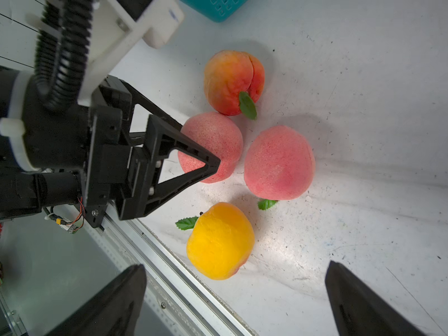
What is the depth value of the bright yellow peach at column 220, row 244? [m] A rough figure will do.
Roughly 0.19 m
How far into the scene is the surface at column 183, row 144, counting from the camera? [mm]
Roughly 151 mm
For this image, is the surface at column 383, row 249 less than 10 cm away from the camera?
No
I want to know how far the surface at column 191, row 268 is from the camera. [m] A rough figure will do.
Roughly 0.29 m
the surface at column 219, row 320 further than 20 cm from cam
Yes
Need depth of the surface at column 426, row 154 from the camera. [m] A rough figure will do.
Roughly 0.17 m
